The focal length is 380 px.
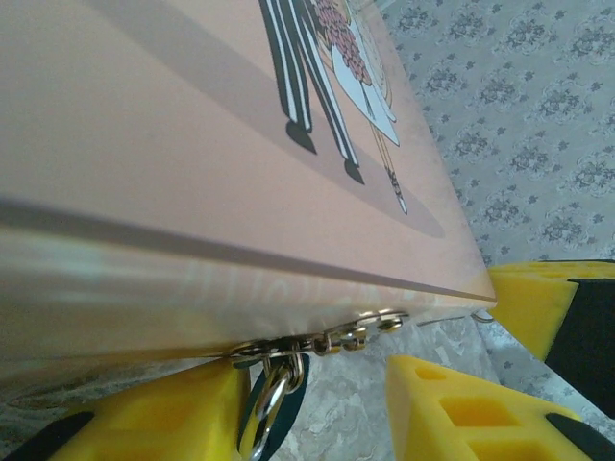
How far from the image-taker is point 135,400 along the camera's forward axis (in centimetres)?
6.8

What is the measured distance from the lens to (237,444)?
81 millimetres

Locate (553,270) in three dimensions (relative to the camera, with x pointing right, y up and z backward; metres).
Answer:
(0.090, -0.014, -0.134)

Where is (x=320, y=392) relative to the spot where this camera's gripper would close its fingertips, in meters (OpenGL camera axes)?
(0.005, -0.041, -0.082)

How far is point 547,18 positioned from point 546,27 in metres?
0.01

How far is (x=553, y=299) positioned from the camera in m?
0.12

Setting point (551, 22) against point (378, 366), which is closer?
point (378, 366)

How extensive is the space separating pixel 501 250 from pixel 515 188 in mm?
97

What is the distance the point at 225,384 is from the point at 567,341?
0.379 feet

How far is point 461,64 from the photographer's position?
59.3 cm

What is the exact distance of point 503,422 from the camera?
0.210ft

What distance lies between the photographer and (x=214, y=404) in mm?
66

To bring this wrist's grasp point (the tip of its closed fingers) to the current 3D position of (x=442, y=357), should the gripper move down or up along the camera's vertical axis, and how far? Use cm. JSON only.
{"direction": "down", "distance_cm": 8.7}

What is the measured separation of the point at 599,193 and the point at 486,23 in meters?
0.30

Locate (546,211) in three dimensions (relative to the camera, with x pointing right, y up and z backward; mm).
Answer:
(360, 28, -557)

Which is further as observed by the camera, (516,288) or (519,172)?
(519,172)

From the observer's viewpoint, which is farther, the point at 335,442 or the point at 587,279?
the point at 335,442

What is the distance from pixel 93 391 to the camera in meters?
0.10

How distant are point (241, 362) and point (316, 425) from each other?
10.6 centimetres

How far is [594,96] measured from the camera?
521 millimetres

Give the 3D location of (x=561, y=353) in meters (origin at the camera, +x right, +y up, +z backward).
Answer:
(0.086, -0.042, -0.126)

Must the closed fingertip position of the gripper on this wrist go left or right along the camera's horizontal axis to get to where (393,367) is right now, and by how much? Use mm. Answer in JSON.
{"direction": "right", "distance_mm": 17}

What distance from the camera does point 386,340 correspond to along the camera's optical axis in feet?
0.86

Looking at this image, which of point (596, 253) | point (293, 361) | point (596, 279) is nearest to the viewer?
point (293, 361)

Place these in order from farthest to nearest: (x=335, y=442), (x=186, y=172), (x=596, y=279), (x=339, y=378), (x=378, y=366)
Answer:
(x=378, y=366)
(x=339, y=378)
(x=335, y=442)
(x=596, y=279)
(x=186, y=172)

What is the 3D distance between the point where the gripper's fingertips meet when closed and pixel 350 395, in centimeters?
11.7
